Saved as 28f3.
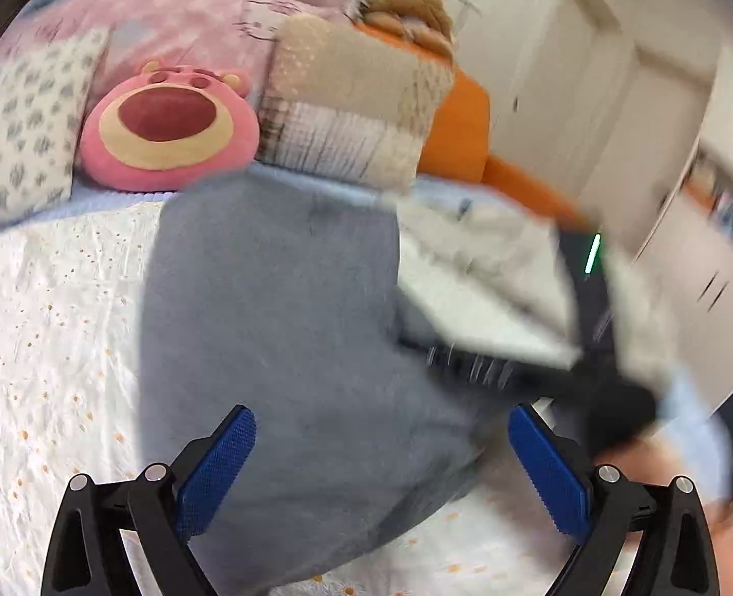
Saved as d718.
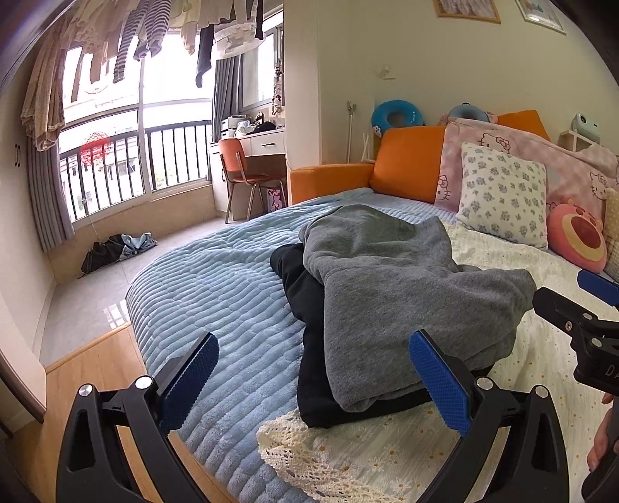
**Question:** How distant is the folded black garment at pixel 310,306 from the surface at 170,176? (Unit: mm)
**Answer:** Approx. 2470 mm.

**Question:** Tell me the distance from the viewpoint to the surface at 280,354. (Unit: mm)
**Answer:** Approx. 282 mm.

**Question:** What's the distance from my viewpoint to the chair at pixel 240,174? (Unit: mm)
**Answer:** Approx. 1884 mm.

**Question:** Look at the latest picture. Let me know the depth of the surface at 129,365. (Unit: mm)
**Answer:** Approx. 702 mm.

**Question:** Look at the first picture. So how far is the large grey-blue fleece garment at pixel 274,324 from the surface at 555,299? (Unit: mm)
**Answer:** Approx. 327 mm.

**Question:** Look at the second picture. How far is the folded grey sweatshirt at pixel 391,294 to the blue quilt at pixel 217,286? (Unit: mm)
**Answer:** Approx. 317 mm.

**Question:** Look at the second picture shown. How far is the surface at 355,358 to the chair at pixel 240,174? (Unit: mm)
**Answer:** Approx. 2026 mm.

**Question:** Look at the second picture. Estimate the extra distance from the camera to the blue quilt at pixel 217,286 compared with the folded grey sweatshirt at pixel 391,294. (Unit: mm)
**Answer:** Approx. 197 mm.

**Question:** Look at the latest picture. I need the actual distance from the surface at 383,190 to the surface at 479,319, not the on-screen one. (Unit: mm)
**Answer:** Approx. 1014 mm.

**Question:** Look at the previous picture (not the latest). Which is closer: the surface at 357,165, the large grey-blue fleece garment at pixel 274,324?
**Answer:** The large grey-blue fleece garment at pixel 274,324.

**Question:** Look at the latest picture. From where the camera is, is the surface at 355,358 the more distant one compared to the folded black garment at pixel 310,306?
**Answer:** Nope.

